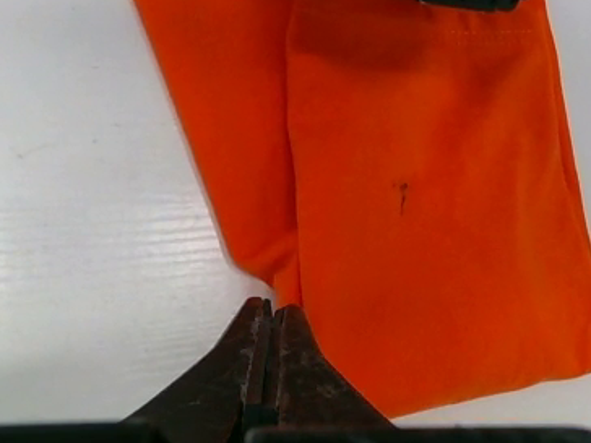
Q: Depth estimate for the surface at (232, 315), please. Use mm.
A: Its depth is about 266 mm.
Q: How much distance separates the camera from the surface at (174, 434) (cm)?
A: Estimated at 7.3 cm.
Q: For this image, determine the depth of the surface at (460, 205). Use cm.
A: Somewhere near 30.2 cm.
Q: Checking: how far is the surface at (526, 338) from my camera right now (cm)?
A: The surface at (526, 338) sits about 30.0 cm away.
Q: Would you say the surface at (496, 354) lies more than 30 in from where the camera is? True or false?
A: False.
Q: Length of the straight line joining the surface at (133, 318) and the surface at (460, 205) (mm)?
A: 158 mm or so.
